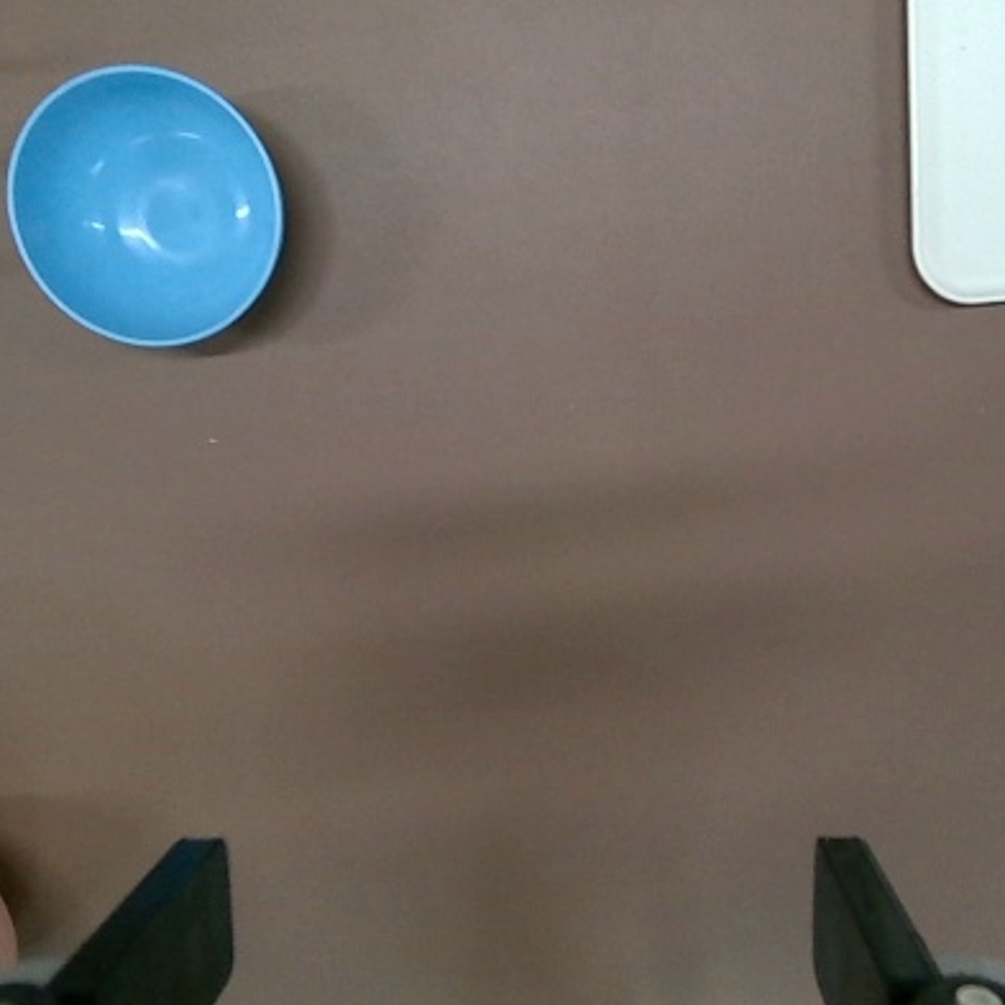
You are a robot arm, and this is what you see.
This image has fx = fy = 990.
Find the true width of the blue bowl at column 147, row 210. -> ~12.9 cm
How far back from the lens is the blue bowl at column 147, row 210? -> ~52.3 cm
